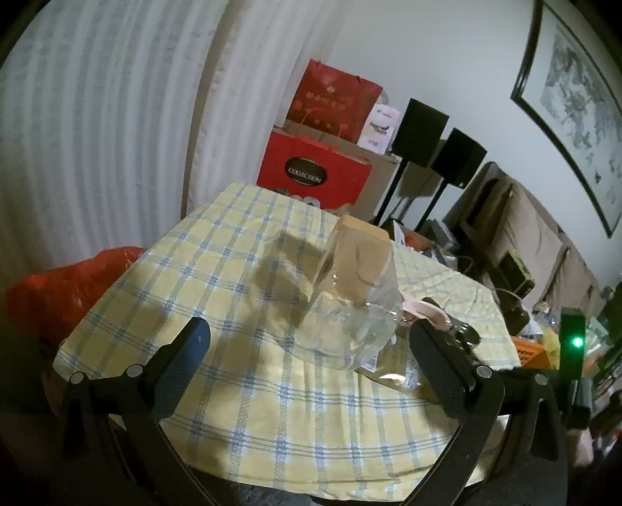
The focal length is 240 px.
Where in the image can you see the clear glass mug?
[350,311]

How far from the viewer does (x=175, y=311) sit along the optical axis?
0.182 m

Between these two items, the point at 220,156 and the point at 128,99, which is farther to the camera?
the point at 220,156

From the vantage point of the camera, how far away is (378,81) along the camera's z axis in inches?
32.04

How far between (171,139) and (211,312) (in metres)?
0.260

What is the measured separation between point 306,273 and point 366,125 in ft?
1.905

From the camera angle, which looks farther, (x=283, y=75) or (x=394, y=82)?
(x=394, y=82)

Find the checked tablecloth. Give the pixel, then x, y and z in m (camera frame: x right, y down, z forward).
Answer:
[233,272], at (-0.079, 0.023, 0.241)

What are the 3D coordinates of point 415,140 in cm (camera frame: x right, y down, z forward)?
(36.6, -37.6, 70.2)

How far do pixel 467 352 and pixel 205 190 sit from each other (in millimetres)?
447

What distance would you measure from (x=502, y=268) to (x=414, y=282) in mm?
522

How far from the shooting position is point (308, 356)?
0.194 metres

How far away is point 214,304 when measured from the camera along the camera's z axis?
20.3 cm

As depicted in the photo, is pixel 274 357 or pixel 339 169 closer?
pixel 274 357

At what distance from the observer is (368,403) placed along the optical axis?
17.2cm

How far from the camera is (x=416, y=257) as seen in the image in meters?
0.410

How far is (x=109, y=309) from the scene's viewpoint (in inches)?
6.00

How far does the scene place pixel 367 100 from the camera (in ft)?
1.951

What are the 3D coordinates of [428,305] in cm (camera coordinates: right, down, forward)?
(15.7, 7.2, 28.2)
